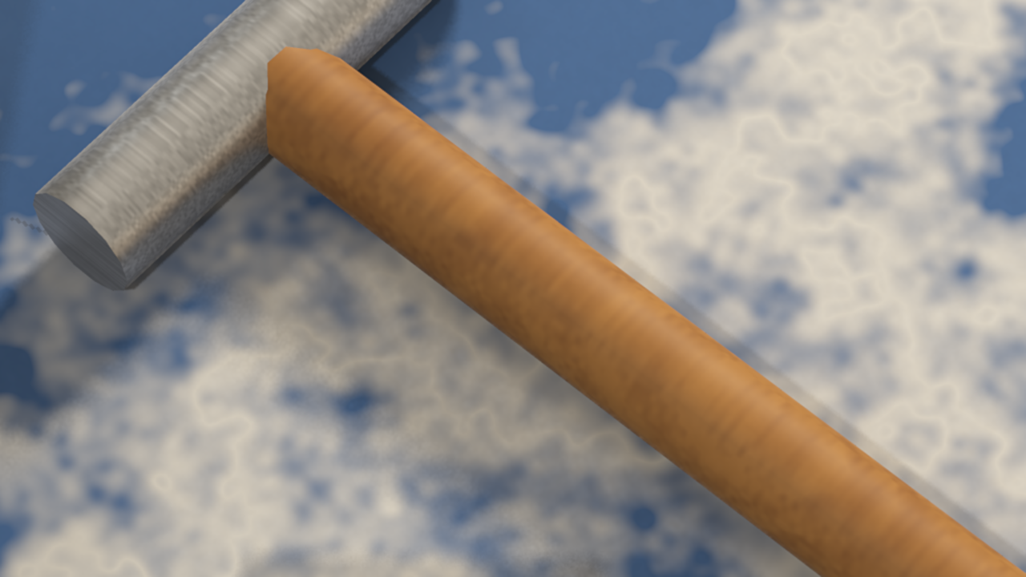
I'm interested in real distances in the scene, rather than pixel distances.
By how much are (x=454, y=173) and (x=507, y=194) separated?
0.038ft

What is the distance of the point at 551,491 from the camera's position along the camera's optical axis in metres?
0.876

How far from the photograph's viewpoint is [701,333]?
87.1 cm

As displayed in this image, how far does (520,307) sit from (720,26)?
3.72 inches

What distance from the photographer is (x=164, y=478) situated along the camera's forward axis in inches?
34.56

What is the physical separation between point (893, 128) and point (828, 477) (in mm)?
102

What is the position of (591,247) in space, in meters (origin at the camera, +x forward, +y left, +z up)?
(0.905, -0.017, 0.009)

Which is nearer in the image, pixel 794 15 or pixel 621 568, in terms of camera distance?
pixel 621 568

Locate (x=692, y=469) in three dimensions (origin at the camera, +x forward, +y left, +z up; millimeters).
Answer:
(863, -36, -36)

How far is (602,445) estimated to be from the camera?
881 mm

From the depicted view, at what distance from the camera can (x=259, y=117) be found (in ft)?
2.940

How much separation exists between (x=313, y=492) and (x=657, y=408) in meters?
0.073

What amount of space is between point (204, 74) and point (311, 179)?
0.102 feet

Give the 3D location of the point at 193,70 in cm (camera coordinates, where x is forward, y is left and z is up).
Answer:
(89.7, 6.6, 4.5)

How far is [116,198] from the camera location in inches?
34.67

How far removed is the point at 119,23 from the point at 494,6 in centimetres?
8.1

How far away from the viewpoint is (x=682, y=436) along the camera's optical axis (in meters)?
0.860

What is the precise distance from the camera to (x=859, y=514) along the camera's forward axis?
0.845 metres

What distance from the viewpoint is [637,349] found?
86.4 cm
